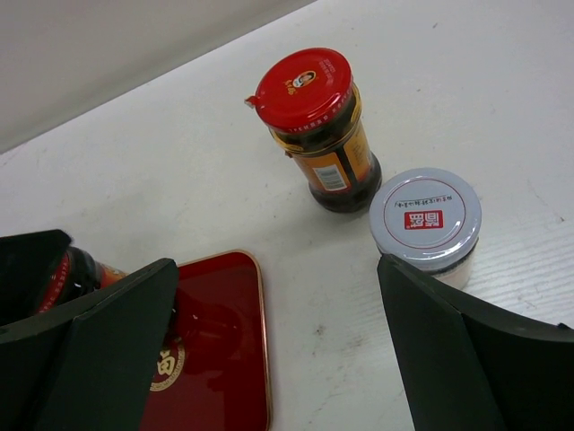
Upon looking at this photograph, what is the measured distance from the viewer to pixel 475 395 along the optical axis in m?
0.072

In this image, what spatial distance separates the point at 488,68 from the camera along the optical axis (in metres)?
0.335

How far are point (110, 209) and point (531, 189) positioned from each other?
18.06 inches

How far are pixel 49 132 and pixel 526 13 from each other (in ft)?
2.294

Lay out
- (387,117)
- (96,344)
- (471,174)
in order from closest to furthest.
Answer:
(96,344)
(471,174)
(387,117)

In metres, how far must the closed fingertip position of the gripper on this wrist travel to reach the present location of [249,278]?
0.187

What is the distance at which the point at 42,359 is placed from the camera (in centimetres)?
6.9

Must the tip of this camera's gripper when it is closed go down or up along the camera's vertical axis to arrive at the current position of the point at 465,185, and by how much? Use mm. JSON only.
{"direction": "up", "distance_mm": 38}

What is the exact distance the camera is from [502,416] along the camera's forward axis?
0.066 metres

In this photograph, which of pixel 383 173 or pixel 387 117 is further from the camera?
pixel 387 117

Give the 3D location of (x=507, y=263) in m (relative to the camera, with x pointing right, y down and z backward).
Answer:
(0.162, 0.033, -0.259)

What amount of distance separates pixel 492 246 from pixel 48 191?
0.584 meters

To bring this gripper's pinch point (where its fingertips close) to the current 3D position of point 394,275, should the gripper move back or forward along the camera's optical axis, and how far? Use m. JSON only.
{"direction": "back", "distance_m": 0.022}

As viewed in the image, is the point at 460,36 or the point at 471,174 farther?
the point at 460,36

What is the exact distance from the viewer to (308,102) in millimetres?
216

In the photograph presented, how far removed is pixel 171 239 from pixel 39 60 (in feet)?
1.283

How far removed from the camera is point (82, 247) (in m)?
0.446

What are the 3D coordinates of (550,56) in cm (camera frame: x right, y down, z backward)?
(23.7, -14.7, -31.6)

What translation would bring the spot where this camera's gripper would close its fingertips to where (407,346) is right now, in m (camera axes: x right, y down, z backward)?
(0.044, 0.022, 0.035)

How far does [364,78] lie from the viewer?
0.387m

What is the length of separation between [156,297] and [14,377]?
0.063 metres

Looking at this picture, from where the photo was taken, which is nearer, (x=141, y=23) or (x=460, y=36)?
(x=460, y=36)

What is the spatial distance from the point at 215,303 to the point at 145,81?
41.0 centimetres

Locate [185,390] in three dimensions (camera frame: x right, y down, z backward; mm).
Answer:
(-92, 152, -310)

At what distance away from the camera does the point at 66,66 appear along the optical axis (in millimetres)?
550

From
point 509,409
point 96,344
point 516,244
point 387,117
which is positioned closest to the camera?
point 509,409

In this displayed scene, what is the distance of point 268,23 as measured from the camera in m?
0.507
